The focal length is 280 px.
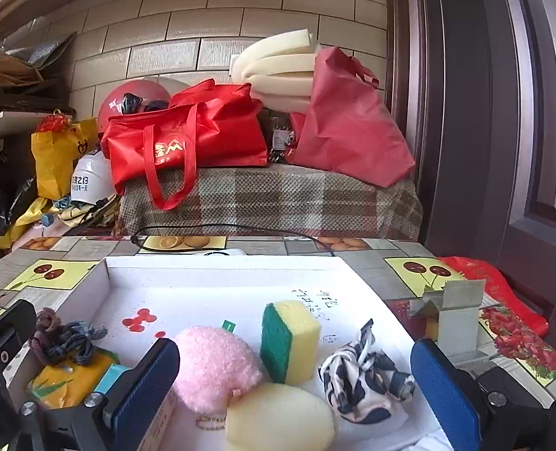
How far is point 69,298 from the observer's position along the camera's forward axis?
208 millimetres

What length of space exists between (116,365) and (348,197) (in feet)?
1.75

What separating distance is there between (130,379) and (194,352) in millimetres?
95

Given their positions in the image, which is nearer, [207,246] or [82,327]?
[82,327]

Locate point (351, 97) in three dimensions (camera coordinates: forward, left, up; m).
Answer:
(0.572, -0.160, 0.298)

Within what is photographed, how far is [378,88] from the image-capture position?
0.84 m

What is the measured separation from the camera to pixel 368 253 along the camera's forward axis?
455mm

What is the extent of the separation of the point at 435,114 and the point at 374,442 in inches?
28.23

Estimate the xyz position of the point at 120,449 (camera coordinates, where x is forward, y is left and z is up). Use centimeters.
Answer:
(4.9, 4.6, -6.0)

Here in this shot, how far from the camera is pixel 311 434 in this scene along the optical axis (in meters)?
0.12

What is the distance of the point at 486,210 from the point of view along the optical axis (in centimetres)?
59.3

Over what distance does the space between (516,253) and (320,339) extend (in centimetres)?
57.8

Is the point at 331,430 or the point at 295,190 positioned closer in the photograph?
the point at 331,430

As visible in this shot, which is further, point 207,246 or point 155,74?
point 155,74

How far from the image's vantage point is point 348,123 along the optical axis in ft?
1.86

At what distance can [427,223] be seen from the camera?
0.62m

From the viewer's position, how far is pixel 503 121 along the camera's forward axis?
509mm
